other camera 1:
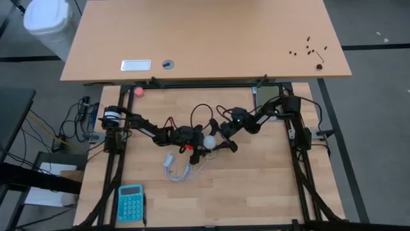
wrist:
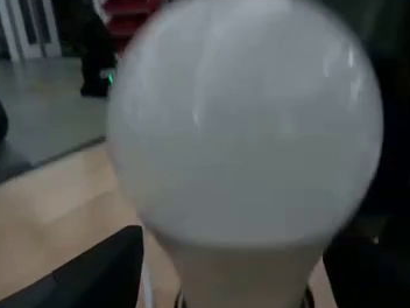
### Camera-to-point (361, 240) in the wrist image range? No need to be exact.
9 centimeters

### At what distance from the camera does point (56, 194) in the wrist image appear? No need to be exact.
36 centimeters

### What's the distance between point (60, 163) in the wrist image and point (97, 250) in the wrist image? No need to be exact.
37 centimeters

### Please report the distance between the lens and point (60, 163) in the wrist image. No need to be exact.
43 centimeters

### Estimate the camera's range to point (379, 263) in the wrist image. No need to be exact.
8 centimeters

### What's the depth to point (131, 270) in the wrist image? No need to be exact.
9 centimeters

